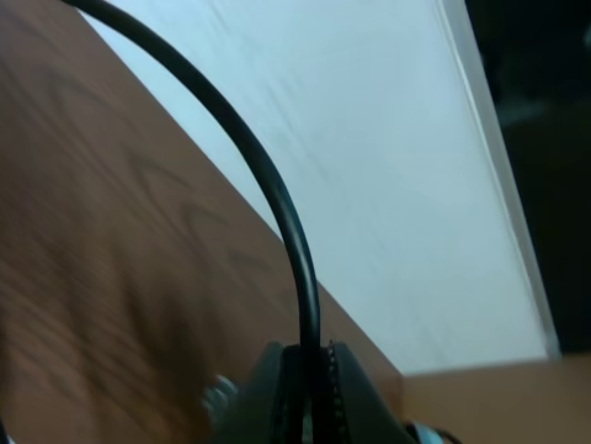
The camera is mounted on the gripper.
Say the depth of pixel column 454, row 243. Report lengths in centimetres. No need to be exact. The depth is 65 cm.
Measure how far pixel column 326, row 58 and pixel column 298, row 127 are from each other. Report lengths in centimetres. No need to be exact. Close to 10 cm.
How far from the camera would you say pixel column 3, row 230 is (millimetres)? I'd say 332 mm.
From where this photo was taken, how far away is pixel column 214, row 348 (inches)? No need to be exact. The camera is 20 in from pixel column 214, row 348.
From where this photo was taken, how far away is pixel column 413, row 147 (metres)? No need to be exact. The camera is 0.52 m from pixel column 413, row 147.
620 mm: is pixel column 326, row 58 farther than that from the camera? No.
